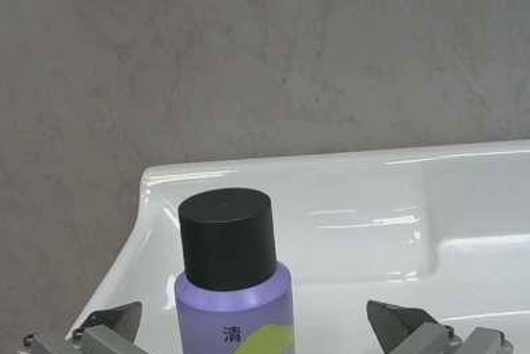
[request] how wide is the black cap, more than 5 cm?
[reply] nope
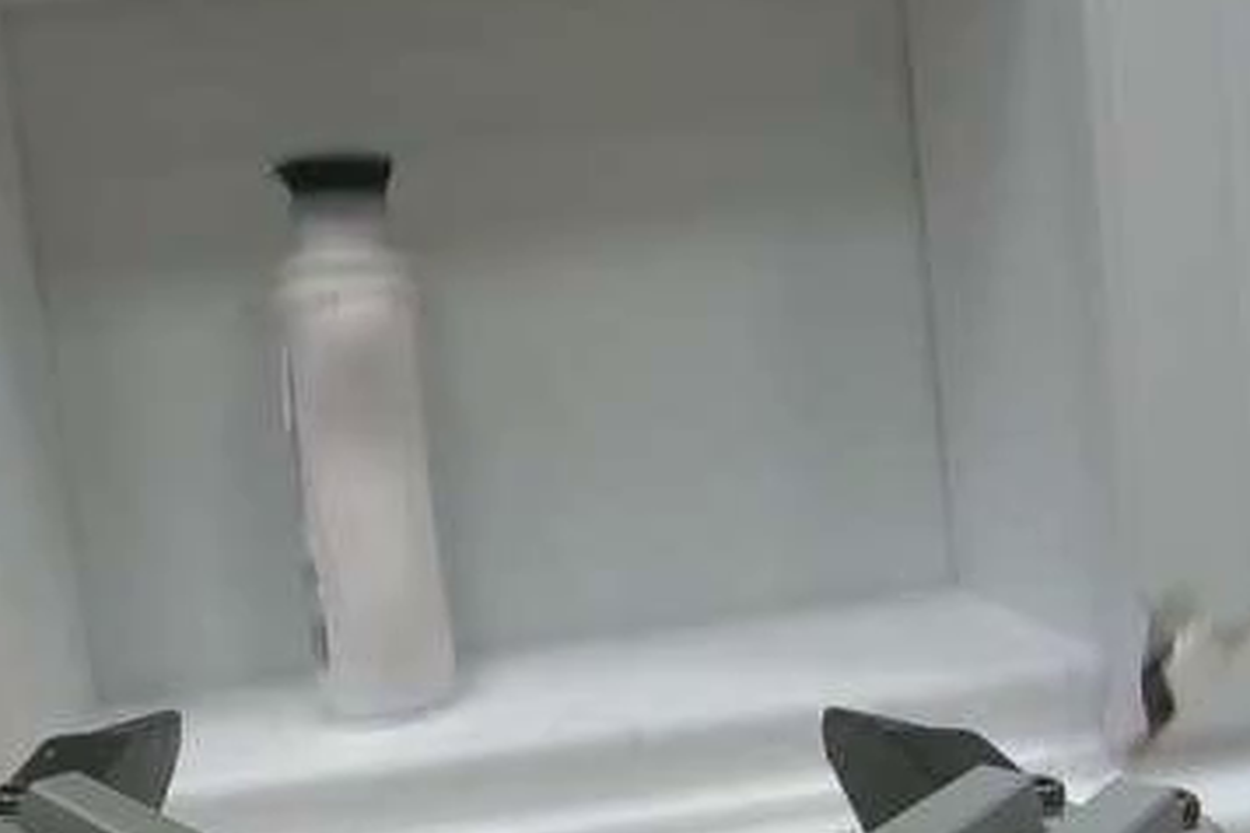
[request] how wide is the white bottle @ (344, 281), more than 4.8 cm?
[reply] nope
